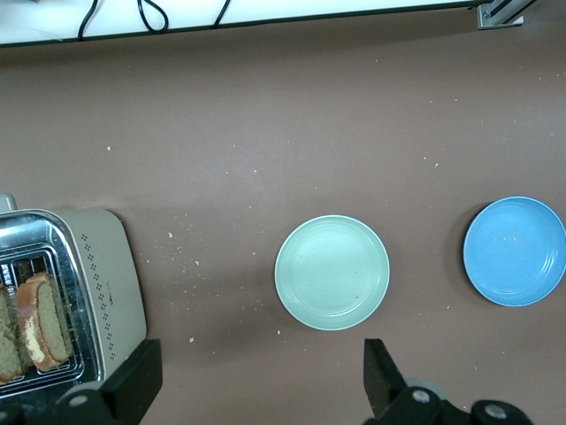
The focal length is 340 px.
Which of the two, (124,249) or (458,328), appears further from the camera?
(458,328)

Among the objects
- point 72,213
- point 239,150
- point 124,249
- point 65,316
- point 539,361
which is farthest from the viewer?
point 539,361

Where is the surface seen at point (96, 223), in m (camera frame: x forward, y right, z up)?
(0.484, -0.268, -0.010)

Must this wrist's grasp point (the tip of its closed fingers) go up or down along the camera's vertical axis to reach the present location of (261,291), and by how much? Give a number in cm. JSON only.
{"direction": "down", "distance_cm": 6.9}

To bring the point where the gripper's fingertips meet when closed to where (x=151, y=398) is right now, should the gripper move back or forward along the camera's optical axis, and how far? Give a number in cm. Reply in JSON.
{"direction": "back", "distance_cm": 2.7}

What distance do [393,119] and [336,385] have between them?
487 mm

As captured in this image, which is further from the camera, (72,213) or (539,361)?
(539,361)

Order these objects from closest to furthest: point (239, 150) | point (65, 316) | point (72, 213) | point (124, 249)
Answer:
1. point (65, 316)
2. point (72, 213)
3. point (124, 249)
4. point (239, 150)

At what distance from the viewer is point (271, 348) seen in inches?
23.75

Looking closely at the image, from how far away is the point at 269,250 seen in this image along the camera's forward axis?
1.962ft

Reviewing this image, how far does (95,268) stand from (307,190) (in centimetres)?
34.4

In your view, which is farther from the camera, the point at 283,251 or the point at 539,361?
the point at 539,361

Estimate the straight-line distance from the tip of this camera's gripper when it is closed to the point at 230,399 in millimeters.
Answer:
516

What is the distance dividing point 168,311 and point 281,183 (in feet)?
0.96

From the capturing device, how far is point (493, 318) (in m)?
0.63

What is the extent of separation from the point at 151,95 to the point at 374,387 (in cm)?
58.1

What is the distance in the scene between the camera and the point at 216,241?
59.1 cm

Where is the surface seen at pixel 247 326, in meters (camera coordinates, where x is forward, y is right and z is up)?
(0.599, -0.068, -0.192)

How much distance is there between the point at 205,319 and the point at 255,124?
0.35 m

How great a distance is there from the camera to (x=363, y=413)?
619mm

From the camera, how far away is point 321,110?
1.960 feet

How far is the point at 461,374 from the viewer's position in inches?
24.82

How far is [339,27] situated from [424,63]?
0.540 feet

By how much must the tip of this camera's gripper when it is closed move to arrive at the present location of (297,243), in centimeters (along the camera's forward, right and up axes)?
(42.8, 3.1, 1.5)

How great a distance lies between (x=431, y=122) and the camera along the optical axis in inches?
24.09

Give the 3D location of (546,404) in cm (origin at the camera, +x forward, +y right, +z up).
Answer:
(64.4, 49.3, -35.4)

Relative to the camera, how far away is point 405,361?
24.49 inches
